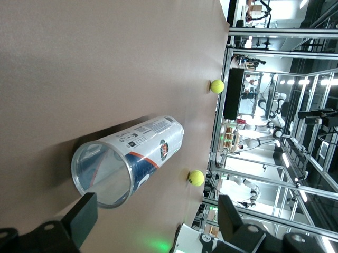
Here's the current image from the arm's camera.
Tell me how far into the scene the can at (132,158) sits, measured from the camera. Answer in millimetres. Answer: 218 mm
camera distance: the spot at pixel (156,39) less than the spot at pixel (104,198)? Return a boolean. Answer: false
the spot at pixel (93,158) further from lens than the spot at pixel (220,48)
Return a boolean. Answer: false
